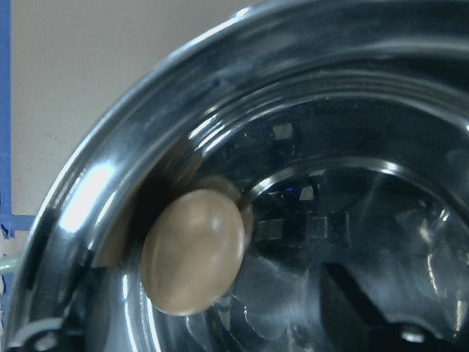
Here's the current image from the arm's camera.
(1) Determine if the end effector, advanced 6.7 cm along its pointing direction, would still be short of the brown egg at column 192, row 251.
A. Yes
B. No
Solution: B
